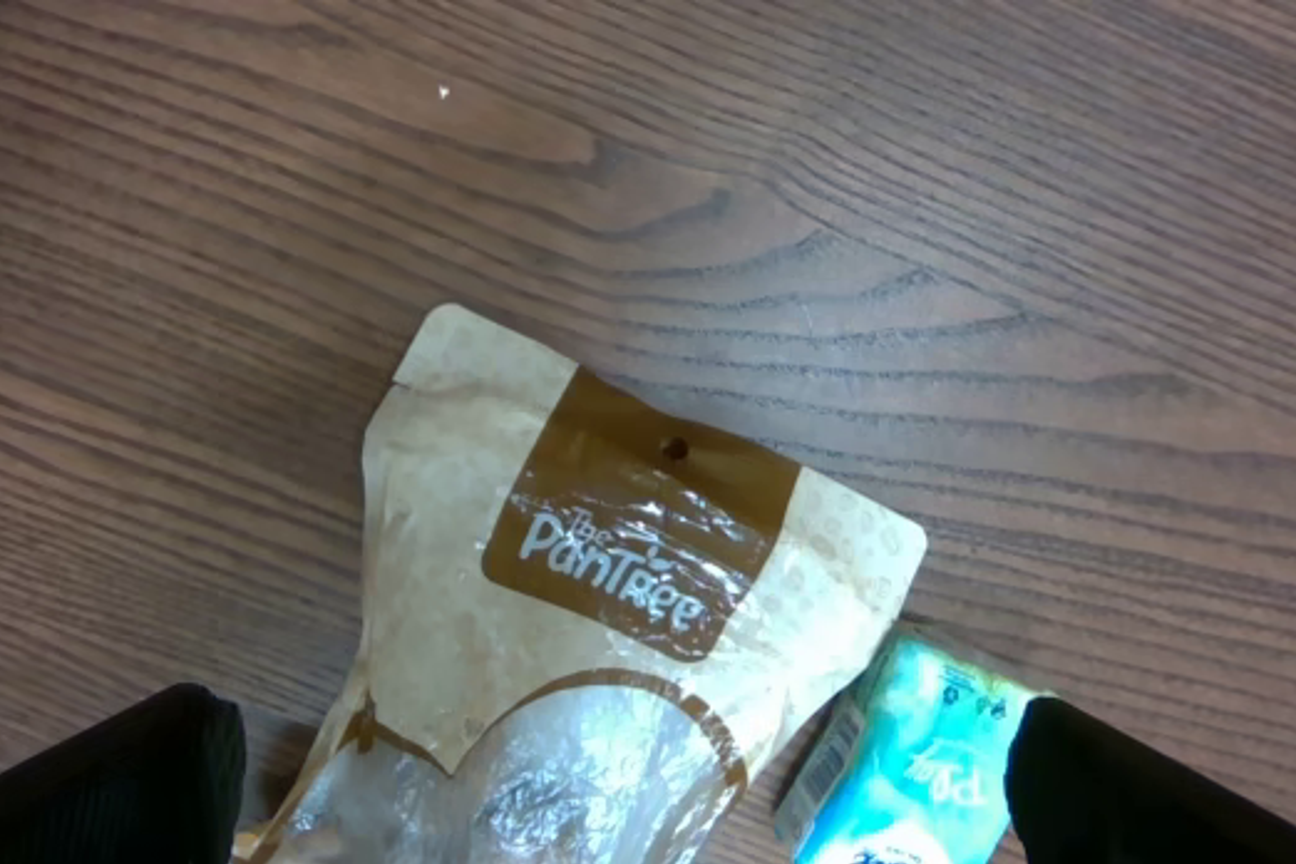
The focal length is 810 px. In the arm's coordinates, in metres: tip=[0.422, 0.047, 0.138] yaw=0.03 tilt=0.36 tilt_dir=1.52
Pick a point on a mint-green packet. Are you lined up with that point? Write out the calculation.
Mint-green packet: pixel (895, 805)
Going straight down, the gripper lands at: (601, 531)
Gap right in the picture ≈ 0.082 m
Gap up in the picture ≈ -0.077 m
Picture right, in the arm's axes = (cos(yaw), sin(yaw)) = (cos(0.03), sin(0.03)) = (1.000, 0.030)
Picture up, in the arm's axes = (-sin(yaw), cos(yaw)) = (-0.030, 1.000)
Move = gap right × picture right + gap up × picture up = 0.082 × (1.000, 0.030) + (-0.077) × (-0.030, 1.000) = (0.084, -0.075) m
Goal = tip + move = (0.422, 0.047) + (0.084, -0.075) = (0.506, -0.028) m
Distance to move = √(0.084² + (-0.075)²) = 0.113 m
Lined up (within 0.02 m)? 0.113 ≥ 0.02, so no
